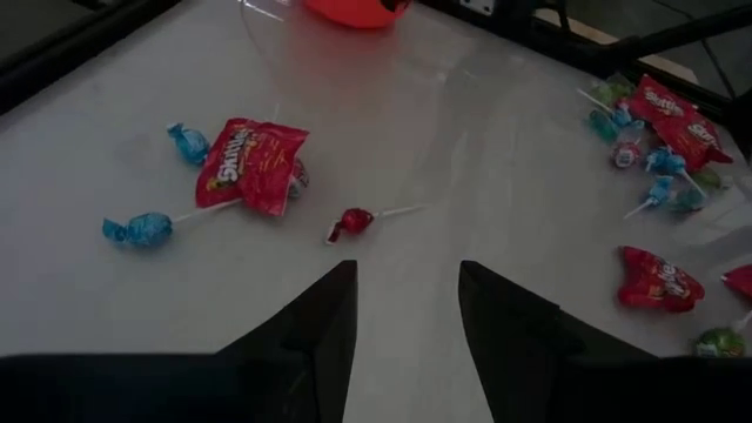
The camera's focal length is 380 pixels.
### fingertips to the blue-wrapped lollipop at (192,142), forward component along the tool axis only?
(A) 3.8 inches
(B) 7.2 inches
(B)

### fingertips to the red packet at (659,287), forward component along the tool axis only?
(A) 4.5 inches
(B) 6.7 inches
(B)

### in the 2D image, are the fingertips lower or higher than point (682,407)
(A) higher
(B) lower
(A)

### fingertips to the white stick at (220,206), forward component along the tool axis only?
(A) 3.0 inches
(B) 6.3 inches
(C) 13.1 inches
(B)

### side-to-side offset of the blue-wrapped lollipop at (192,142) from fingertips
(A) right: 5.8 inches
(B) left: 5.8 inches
(B)

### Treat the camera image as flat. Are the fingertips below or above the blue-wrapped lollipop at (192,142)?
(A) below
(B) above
(A)

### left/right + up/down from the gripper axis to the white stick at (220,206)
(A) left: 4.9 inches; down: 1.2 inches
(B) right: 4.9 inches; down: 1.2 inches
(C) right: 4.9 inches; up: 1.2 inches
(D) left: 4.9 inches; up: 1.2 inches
(A)

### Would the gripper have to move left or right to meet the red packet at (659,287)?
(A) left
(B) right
(B)

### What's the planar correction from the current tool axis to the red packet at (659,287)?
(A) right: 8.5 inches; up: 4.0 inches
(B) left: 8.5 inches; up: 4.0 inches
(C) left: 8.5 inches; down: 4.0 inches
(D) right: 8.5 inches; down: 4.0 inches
(D)

